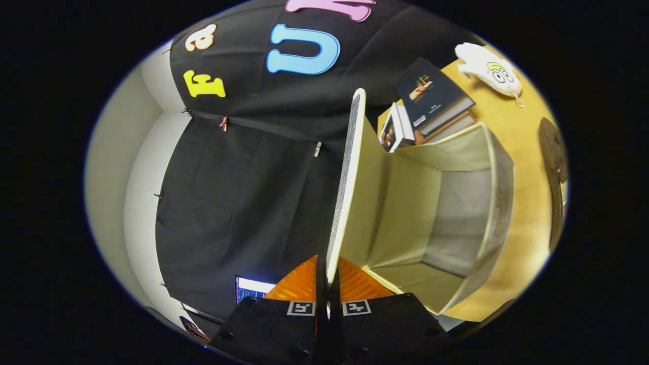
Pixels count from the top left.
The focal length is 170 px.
<question>Judging from the image, how far is the spot at pixel (291, 176) from the box @ (457, 223)?</question>
<answer>37.3 inches.</answer>
<question>Which sits in front relative to the camera, the spot at pixel (291, 176) or the box @ (457, 223)?</question>
<answer>The box @ (457, 223).</answer>
<question>I need the actual distance from the spot at pixel (292, 116) to the spot at pixel (280, 192), not the on-screen one.</question>
<answer>21.9 inches.</answer>
<question>Give the depth of the spot at pixel (204, 183) relative to the camera.</question>
<answer>34.4 inches.</answer>
<question>What is the depth value of the spot at pixel (292, 116)?</question>
<answer>36.8 inches.</answer>
<question>Estimate the camera's range to the spot at pixel (225, 294).</question>
<answer>28.6 inches.</answer>
<question>Give the 3D distance separating the spot at pixel (289, 144) and the spot at pixel (225, 294).</question>
<answer>50.7 inches.</answer>
<question>As seen in the photo, which lies farther from the camera: the spot at pixel (273, 111) or the spot at pixel (289, 144)?</question>
<answer>The spot at pixel (289, 144).</answer>
